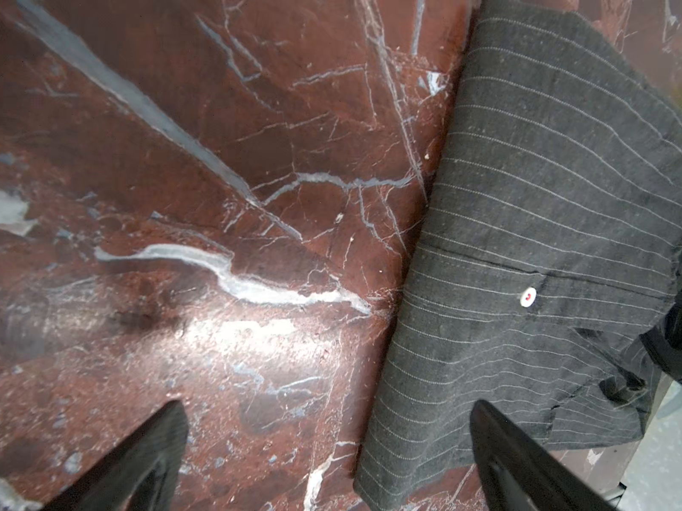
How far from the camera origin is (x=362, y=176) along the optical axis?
0.458ft

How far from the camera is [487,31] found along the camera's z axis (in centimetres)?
13.1

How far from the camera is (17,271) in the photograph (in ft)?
0.29

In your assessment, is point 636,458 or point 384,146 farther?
point 636,458

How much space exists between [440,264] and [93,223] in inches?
5.77

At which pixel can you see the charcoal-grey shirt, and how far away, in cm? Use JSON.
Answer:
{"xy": [541, 199], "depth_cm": 15.1}

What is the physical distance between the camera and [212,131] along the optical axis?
10.6 centimetres

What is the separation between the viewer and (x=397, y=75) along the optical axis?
0.14 meters

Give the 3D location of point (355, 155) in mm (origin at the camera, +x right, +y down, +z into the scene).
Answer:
(7, -44, 135)

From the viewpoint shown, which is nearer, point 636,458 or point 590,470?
point 590,470

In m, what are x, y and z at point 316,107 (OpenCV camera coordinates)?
(-0.011, -0.058, 0.121)

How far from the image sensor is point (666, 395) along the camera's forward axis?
0.56 m

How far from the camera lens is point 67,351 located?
10.2 cm

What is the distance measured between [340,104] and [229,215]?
66 mm

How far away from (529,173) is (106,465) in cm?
18.6

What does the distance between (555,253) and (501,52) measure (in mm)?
106

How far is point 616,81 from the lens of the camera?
0.15m

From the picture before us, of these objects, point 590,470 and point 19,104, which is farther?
point 590,470
